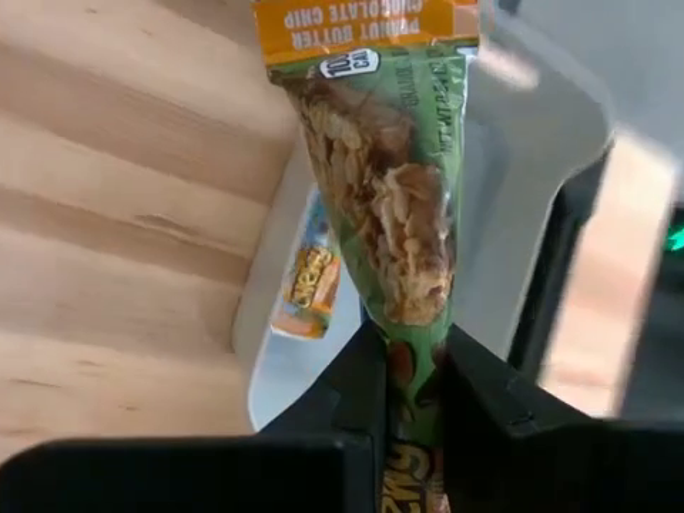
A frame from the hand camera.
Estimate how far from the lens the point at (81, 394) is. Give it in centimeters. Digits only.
22.1
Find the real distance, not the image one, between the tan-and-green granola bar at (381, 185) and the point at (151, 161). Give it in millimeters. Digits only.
175
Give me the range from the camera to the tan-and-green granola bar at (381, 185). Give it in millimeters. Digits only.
79
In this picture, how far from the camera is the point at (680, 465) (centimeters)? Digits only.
3.4
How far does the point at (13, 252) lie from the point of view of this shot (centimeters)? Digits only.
20.5
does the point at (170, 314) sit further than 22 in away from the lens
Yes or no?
no
